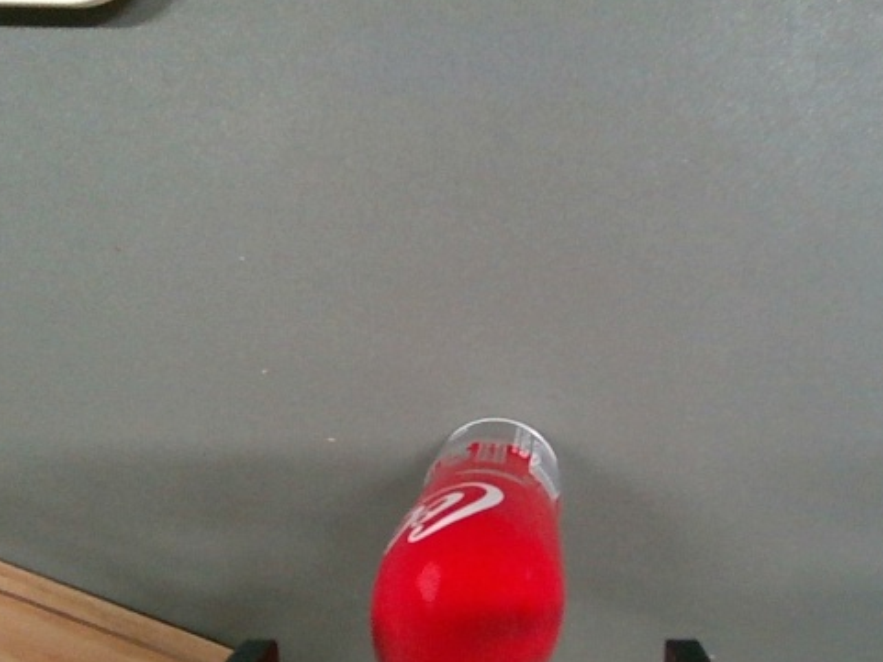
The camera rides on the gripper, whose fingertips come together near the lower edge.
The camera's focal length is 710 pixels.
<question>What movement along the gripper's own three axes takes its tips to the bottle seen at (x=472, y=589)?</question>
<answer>right: 0.2 centimeters / up: 1.3 centimeters / forward: 0.7 centimeters</answer>
